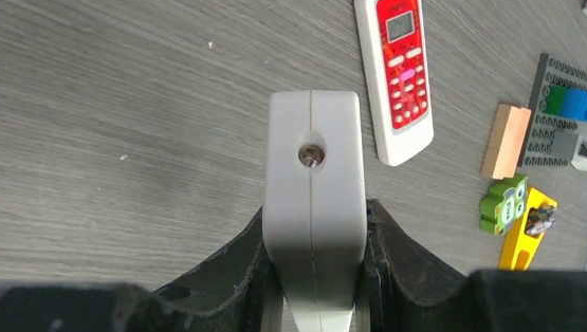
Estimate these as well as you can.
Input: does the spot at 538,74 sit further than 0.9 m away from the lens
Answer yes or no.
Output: No
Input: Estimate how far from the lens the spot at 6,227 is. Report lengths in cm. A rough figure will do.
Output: 21 cm
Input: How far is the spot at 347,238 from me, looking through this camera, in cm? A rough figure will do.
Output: 9 cm
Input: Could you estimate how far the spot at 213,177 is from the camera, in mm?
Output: 268 mm
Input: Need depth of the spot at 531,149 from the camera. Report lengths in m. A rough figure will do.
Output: 0.49 m
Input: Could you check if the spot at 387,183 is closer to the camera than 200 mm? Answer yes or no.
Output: No
